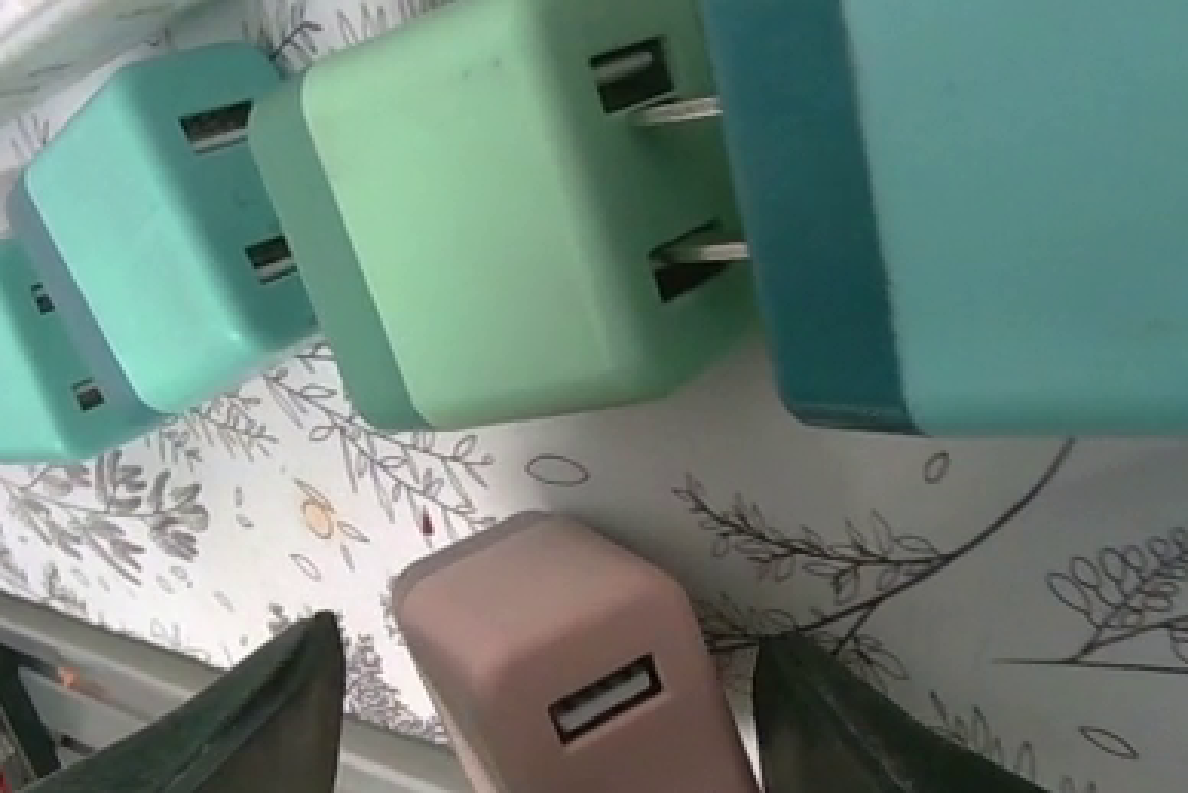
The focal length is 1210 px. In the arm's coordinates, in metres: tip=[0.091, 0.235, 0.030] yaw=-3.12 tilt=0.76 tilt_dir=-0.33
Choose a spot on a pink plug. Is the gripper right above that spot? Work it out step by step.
Pink plug: at (604, 739)
Spot straight below the gripper: (549, 658)
Offset right in the image: about 0.018 m
Offset up in the image: about 0.008 m (measured in the arm's xy plane; from this camera angle, the point appears below the landing spot)
Image right, in the arm's axes = (cos(yaw), sin(yaw)) = (cos(-3.12), sin(-3.12)) = (-1.000, -0.022)
Image up, in the arm's axes = (-sin(yaw), cos(yaw)) = (0.022, -1.000)
Move = offset right * image right + offset up * image up = 0.018 * (-1.000, -0.022) + 0.008 * (0.022, -1.000) = (-0.018, -0.008) m
Goal = tip + move = (0.091, 0.235) + (-0.018, -0.008) = (0.073, 0.227) m
Length of the move = sqrt((-0.018)^2 + (-0.008)^2) = 0.01970 m
Lined up (within 0.02 m)? 0.01970 < 0.02, so yes
